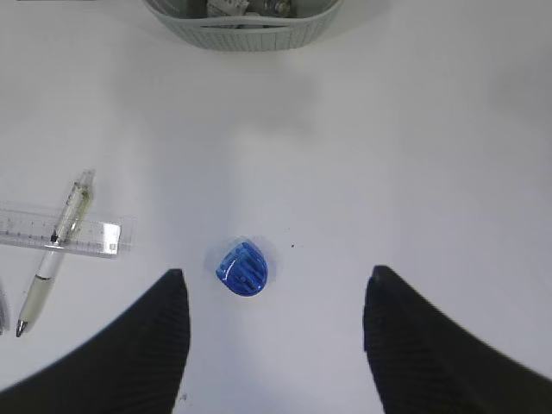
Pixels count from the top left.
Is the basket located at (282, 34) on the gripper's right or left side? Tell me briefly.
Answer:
Right.
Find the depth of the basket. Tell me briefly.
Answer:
Approximately 29.9 cm.
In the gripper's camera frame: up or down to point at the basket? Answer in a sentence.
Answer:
Nudge it up.
